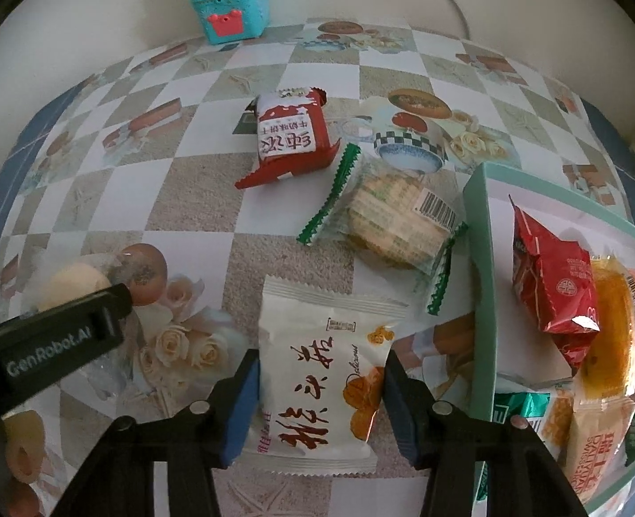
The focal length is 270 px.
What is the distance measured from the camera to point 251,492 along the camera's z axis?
9.8 cm

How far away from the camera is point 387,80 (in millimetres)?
198

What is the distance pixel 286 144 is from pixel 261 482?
0.178 metres

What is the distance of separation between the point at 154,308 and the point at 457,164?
21.3cm

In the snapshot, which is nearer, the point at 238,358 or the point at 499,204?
the point at 238,358

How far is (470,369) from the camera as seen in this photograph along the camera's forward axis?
0.386 feet

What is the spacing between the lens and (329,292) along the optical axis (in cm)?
12.2

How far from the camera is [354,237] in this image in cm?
12.8

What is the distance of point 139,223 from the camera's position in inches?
6.10

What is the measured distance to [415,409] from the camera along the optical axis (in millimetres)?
71

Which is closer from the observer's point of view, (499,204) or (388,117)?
(499,204)

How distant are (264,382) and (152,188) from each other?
6.02 inches

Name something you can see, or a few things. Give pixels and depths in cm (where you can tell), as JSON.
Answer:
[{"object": "green tray", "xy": [481, 259], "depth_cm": 12.1}, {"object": "red-and-white packet", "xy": [291, 134], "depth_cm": 14.2}, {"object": "green-edged cracker pack", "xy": [393, 232], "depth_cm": 12.3}, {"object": "white snack packet", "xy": [322, 370], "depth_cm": 10.2}, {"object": "teal box", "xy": [228, 10]}]

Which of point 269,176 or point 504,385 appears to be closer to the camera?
point 504,385

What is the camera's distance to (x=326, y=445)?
3.57 inches

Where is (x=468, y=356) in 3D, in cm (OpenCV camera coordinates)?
(7.9, 5.0, 12.0)

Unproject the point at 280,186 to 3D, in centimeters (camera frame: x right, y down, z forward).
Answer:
(-2.2, -4.3, 15.8)

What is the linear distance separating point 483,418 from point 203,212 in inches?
7.31
